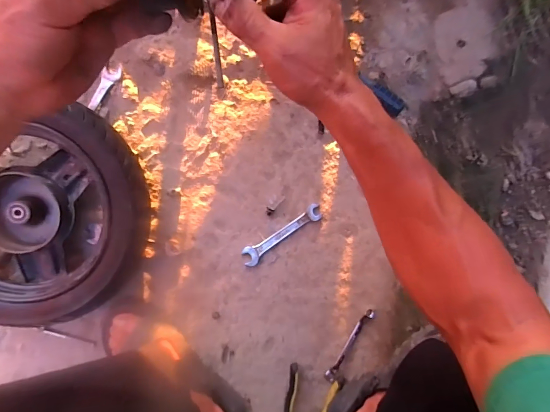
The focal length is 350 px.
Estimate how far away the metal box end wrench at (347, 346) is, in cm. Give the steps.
Opposite edges: (371, 309), (327, 379)
Physical span across the view ≈ 13.9 cm
Span in the image = √((371 − 327)² + (379 − 309)²) = 83 px
Distance = focal length × physical span / span in the image = 350 × 13.9 / 83 = 58.6 cm
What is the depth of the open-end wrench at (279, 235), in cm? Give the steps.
Opposite edges: (245, 262), (319, 209)
Physical span across the view ≈ 15.3 cm
Span in the image = √((319 − 245)² + (262 − 209)²) = 91 px
Distance = focal length × physical span / span in the image = 350 × 15.3 / 91 = 58.8 cm
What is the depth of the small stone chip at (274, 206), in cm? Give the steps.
Opposite edges: (284, 196), (266, 214)
Physical span across the view ≈ 4.2 cm
Span in the image = √((284 − 266)² + (214 − 196)²) = 25 px
Distance = focal length × physical span / span in the image = 350 × 4.2 / 25 = 58.8 cm
